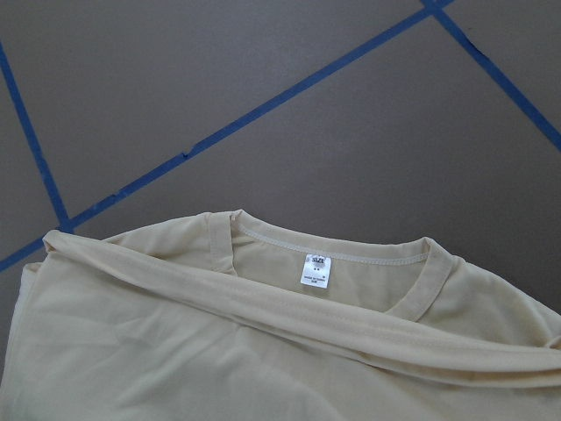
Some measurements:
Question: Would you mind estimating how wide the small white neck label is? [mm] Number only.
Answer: 20

